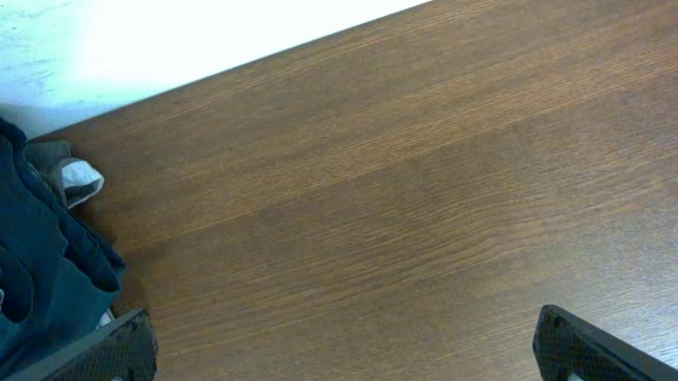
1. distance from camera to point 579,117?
34.4 centimetres
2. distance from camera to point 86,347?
7.4 centimetres
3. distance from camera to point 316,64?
38.9 centimetres
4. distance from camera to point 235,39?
36.4 centimetres
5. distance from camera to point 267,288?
34.6 centimetres
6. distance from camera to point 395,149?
35.9 centimetres
